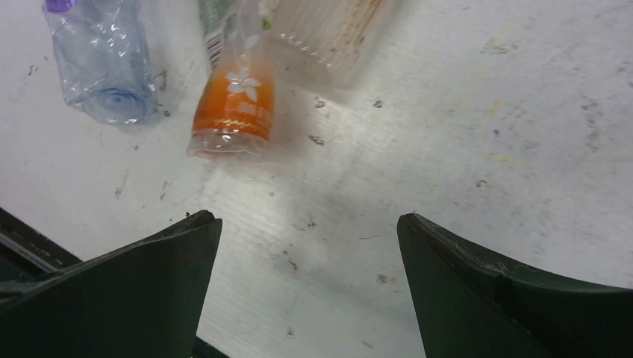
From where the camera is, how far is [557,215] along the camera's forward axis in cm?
18.3

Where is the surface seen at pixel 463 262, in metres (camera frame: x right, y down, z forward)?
(0.041, 0.023, 0.088)

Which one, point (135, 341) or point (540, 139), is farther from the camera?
point (540, 139)

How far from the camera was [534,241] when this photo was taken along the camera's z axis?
185mm

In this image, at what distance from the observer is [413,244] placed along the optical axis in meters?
0.13

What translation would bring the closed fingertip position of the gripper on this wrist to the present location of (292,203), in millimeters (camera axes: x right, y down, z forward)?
(-11, -2, 61)

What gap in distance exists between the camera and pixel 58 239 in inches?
9.58

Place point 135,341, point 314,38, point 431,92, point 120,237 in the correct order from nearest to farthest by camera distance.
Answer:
point 135,341 < point 314,38 < point 431,92 < point 120,237

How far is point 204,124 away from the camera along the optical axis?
5.97 inches

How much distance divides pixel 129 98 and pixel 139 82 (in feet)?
0.04

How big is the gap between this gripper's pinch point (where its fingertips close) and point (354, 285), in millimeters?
77

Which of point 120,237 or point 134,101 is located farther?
point 120,237

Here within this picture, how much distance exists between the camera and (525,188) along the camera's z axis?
7.34 inches

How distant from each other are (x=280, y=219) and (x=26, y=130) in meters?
0.22

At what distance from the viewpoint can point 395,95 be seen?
0.659 feet

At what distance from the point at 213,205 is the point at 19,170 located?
0.551 feet

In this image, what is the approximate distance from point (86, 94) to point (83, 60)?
31 mm

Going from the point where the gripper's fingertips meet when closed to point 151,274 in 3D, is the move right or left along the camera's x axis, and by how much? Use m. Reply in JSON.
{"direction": "left", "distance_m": 0.041}

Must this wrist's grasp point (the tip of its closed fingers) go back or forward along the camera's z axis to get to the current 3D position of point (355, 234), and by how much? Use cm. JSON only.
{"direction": "forward", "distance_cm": 5.4}

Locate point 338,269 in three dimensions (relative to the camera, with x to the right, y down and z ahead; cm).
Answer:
(1.5, 5.7, 20.4)

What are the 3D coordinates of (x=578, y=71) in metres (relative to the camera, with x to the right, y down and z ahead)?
(0.151, -0.061, 0.183)

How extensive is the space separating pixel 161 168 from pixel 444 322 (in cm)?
20.3

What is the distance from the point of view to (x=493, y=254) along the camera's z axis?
9.4 centimetres

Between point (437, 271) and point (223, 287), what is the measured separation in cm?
15.8

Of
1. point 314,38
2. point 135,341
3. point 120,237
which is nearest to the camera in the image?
point 135,341

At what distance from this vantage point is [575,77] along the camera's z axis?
0.601 ft

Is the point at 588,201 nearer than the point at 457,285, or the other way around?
the point at 457,285
